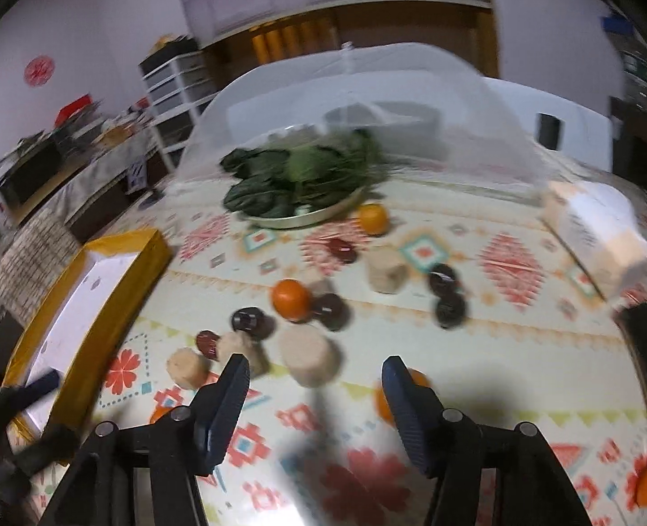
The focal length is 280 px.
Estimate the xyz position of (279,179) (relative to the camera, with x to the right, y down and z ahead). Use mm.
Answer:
(-50, -98, 307)

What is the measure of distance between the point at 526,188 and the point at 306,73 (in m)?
0.417

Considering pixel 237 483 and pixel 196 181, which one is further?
pixel 196 181

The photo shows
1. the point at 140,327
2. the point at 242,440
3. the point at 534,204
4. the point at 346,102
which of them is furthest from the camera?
the point at 346,102

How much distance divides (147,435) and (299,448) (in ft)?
0.377

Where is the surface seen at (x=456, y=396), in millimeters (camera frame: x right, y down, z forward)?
(89, 86, 152)

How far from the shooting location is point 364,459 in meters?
0.134

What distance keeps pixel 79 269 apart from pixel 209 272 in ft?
1.014

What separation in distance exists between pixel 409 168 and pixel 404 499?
1.227 ft

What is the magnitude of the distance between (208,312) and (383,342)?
0.165 meters

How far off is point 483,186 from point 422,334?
0.772 feet

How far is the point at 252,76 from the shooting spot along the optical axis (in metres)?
0.440

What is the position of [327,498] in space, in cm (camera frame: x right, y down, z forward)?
(0.4, 13.7, 11.8)

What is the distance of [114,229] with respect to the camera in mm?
480

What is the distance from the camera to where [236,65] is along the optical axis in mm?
1316

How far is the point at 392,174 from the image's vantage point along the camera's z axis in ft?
1.216

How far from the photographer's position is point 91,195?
39.98 inches

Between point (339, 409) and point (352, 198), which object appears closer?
point (339, 409)

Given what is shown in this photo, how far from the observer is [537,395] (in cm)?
13.3

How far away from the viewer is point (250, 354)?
0.181 metres

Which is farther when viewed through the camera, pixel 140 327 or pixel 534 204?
pixel 534 204

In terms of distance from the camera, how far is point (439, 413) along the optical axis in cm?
7.3

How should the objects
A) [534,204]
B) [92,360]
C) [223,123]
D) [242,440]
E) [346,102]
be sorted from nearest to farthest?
[242,440], [92,360], [534,204], [346,102], [223,123]
